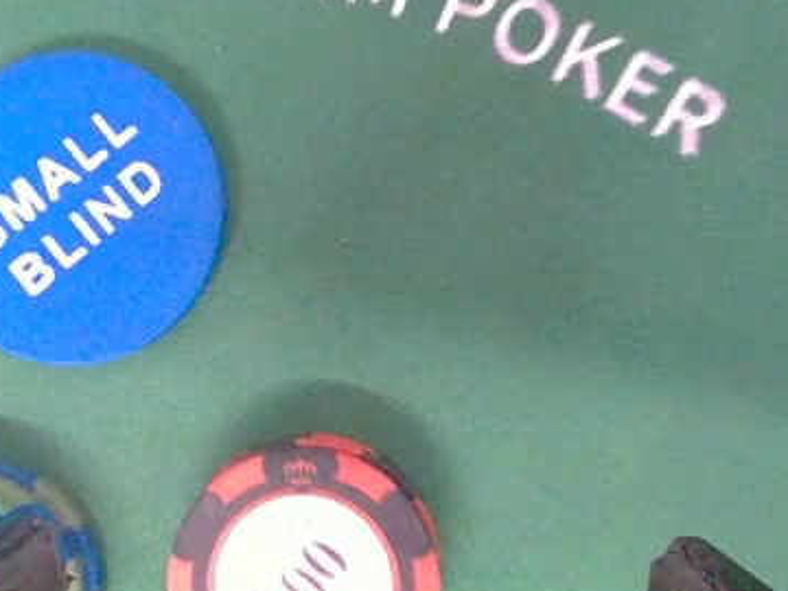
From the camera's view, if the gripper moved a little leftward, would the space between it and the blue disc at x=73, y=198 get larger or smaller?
smaller
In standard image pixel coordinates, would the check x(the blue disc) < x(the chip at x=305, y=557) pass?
yes
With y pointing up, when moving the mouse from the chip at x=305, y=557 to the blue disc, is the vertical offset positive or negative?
positive
